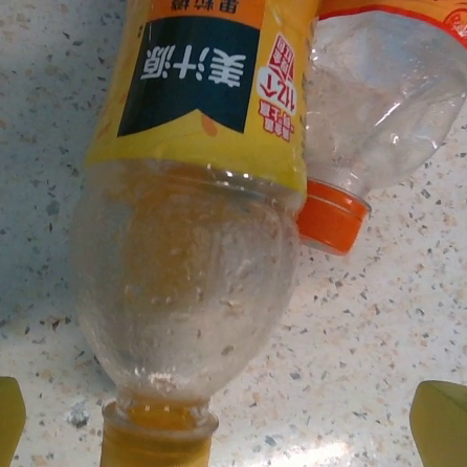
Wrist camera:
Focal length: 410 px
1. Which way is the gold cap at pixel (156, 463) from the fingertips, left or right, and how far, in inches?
0.6 inches to the left
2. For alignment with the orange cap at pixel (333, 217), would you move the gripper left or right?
right
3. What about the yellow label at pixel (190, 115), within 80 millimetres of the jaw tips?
yes
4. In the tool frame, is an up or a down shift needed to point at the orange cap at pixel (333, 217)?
up
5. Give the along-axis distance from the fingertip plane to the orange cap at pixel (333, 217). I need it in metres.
0.054 metres
